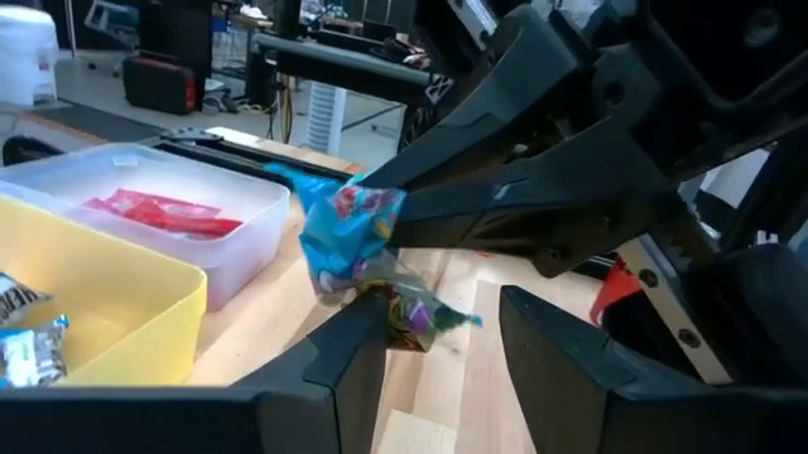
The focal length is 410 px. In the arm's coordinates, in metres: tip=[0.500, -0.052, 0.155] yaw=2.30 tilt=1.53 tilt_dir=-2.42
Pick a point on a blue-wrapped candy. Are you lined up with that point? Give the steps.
Blue-wrapped candy: at (344, 227)
Going straight down, the gripper lands: below the picture
Offset right in the picture: about -0.030 m
Offset up in the picture: about -0.001 m
Picture right, in the arm's axes = (cos(yaw), sin(yaw)) = (cos(2.30), sin(2.30)) = (-0.666, 0.746)
Picture up, in the arm's axes = (-sin(yaw), cos(yaw)) = (-0.746, -0.666)
Move = offset right * picture right + offset up * picture up = -0.030 * (-0.666, 0.746) + (-0.001) * (-0.746, -0.666) = (0.021, -0.022) m
Goal = tip + move = (0.500, -0.052) + (0.021, -0.022) = (0.521, -0.074) m
Length of the move = sqrt(0.021^2 + (-0.022)^2) = 0.030 m
Lined up (within 0.02 m)? 0.030 >= 0.02, so no
